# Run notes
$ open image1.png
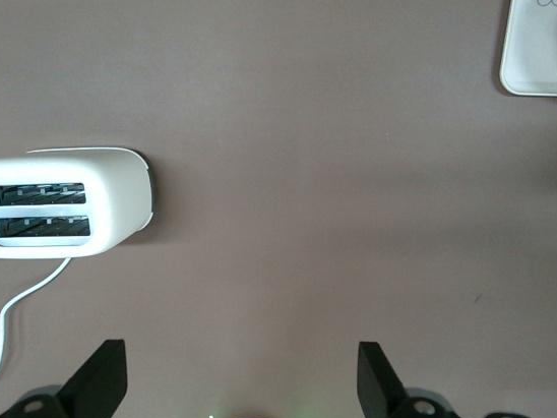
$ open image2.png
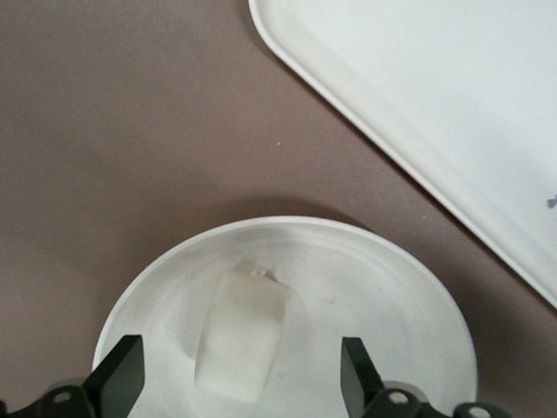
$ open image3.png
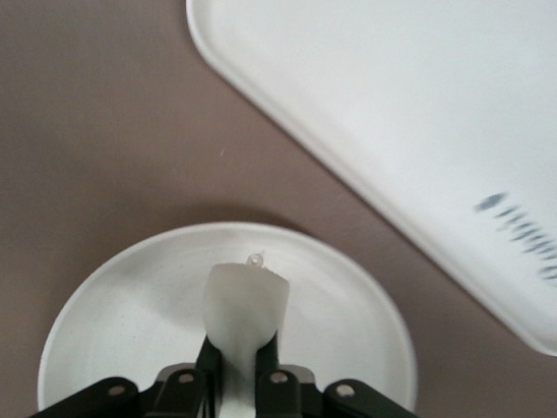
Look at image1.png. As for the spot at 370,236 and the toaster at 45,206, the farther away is the spot at 370,236.
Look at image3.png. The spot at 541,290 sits 21.1 cm from the camera.
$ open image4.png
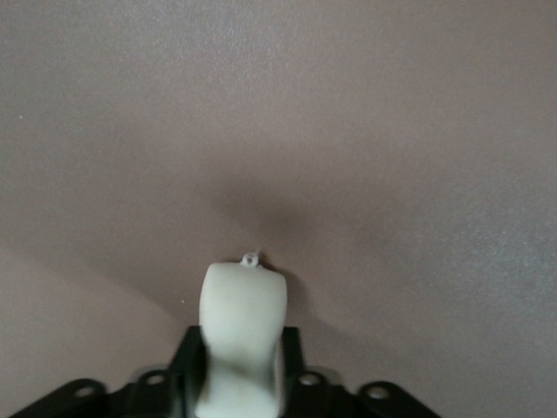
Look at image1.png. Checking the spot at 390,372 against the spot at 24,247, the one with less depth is the spot at 390,372.
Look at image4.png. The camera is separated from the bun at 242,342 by 14.6 cm.
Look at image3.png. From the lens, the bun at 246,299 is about 13.8 cm away.
